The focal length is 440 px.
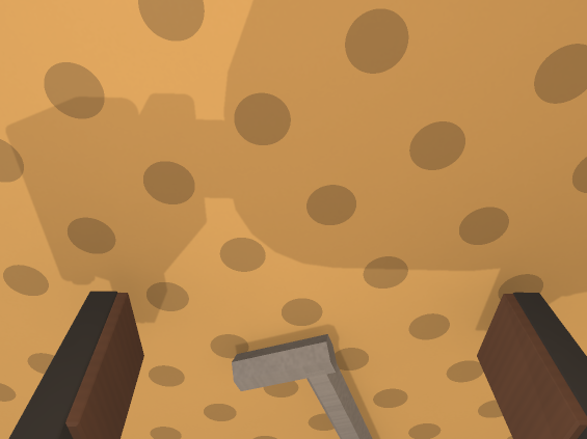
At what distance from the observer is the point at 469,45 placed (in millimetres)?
74

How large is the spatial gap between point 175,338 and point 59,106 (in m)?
0.068

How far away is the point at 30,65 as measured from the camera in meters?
0.075

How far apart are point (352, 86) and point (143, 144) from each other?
0.041 metres

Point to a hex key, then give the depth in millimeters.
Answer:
(324, 382), 118 millimeters

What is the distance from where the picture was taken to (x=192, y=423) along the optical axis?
0.146m

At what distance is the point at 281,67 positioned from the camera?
0.076 metres

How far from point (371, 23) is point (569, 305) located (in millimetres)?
89

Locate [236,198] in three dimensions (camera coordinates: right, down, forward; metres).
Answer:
(-0.012, -0.004, 0.092)

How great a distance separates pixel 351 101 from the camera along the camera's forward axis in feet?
0.261

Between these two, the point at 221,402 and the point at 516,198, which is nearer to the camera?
the point at 516,198

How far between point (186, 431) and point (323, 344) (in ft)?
0.224

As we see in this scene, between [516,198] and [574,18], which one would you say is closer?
[574,18]

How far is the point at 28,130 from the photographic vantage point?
0.082 m

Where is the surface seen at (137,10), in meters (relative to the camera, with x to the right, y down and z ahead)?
(-0.025, -0.034, 0.070)

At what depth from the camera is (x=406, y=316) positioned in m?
0.115

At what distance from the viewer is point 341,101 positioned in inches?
3.13
